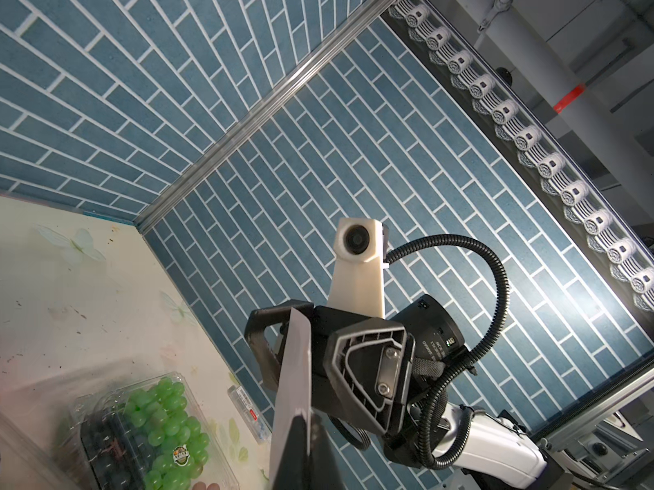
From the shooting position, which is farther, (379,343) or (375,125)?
(375,125)

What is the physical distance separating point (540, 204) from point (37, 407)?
0.913 metres

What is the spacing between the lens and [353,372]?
0.169m

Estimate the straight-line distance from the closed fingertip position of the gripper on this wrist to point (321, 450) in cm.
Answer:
2.9

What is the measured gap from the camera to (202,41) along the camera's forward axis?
480 millimetres

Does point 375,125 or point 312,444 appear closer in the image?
point 312,444

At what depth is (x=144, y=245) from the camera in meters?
0.655

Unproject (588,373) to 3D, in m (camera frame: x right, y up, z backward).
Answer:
(0.563, -0.261, -0.624)

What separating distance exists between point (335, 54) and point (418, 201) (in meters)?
0.393

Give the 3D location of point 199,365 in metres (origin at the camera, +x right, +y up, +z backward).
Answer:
(-0.274, -0.242, -0.555)

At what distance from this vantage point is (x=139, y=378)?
0.411m

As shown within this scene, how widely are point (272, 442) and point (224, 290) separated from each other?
65.8cm

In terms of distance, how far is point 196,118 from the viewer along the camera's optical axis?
59.6 cm

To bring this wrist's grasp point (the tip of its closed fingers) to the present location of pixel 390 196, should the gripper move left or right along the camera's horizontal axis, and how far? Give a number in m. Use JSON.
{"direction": "right", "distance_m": 0.155}

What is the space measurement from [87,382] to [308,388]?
42.7cm

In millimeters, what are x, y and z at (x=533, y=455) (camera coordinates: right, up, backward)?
(261, -252, -355)

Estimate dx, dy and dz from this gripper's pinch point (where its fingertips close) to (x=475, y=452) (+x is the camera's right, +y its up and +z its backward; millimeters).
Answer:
(181, -172, -231)

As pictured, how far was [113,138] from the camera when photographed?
0.495m

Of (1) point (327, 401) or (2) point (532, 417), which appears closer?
(1) point (327, 401)

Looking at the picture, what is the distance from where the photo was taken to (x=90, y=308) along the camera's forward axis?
16.22 inches

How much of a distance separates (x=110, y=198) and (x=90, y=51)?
30.7 cm

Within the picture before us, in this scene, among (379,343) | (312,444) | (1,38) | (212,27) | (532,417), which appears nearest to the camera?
(312,444)

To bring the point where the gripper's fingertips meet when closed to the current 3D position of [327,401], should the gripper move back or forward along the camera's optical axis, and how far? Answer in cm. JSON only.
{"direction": "forward", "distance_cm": 7.9}

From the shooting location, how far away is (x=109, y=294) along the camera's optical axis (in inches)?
18.21

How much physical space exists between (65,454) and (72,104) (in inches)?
17.87

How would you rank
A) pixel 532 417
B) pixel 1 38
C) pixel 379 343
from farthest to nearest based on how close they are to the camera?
pixel 532 417, pixel 1 38, pixel 379 343

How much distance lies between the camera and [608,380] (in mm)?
621
